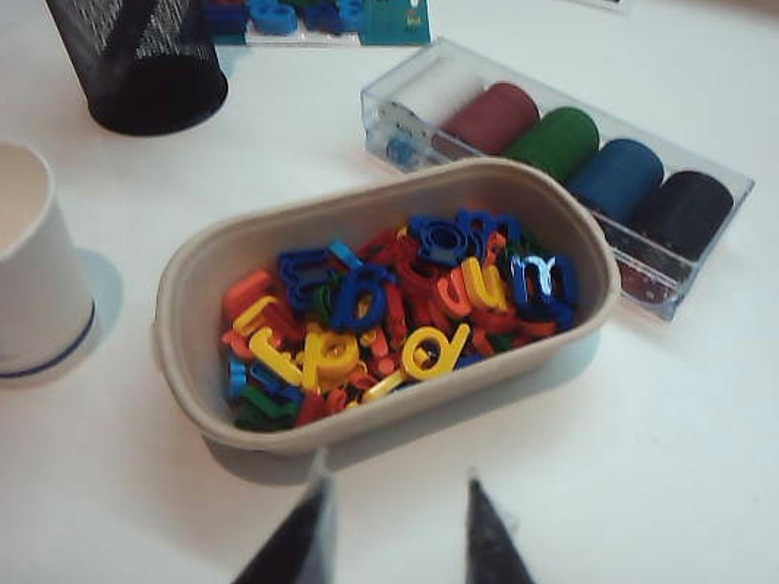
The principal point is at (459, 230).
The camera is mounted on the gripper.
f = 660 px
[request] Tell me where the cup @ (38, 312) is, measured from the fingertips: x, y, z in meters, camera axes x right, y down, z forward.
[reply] -0.156, -0.005, 0.166
